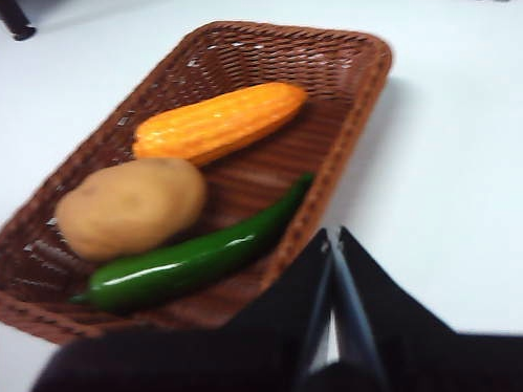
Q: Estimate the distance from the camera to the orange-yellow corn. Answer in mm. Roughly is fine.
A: I'd estimate 362 millimetres.
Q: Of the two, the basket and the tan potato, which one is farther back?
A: I think the basket.
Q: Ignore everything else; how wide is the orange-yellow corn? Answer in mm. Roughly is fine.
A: Looks like 46 millimetres.
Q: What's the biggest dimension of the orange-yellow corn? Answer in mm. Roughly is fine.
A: About 139 millimetres, I think.
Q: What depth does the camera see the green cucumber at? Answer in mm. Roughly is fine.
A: Maybe 291 millimetres.
